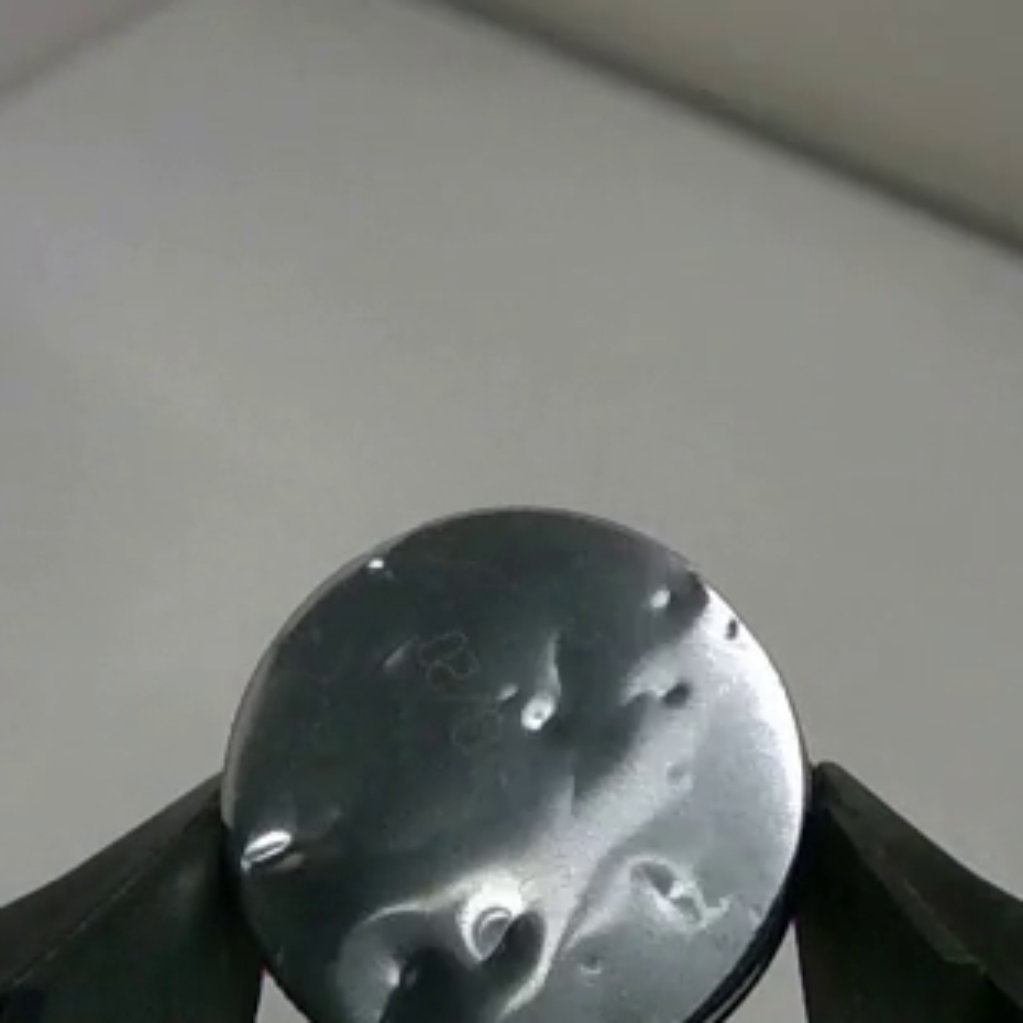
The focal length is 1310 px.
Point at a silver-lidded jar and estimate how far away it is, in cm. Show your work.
Position in the image: (519, 767)
Edge pixels: (237, 861), (800, 749)
Size in the image = sqrt((800 - 237)^2 + (861 - 749)^2) = 574 px
True size ≈ 5.3 cm
Depth = focal length * true size / size in the image = 1310 * 5.3 / 574 = 12.1 cm
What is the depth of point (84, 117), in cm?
67.9
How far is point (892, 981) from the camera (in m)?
0.102
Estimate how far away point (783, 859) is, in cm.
11.7
